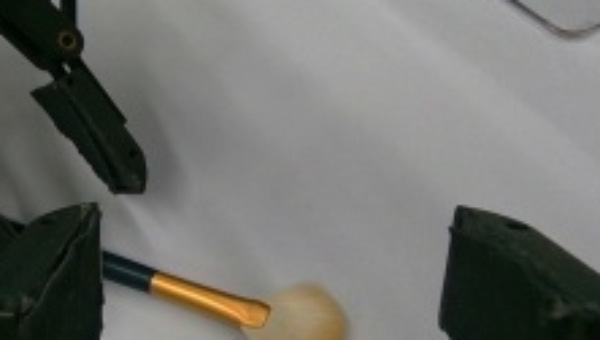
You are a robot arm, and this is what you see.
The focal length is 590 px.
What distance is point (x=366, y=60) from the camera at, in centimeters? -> That's 22 centimeters.
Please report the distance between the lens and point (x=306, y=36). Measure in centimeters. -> 23 centimeters.
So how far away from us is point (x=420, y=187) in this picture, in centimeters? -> That's 19 centimeters.
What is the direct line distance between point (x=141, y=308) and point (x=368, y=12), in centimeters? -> Just about 14 centimeters.
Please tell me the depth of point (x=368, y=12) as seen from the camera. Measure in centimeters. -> 24 centimeters from the camera.
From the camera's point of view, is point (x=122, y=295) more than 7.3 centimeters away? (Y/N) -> Y.
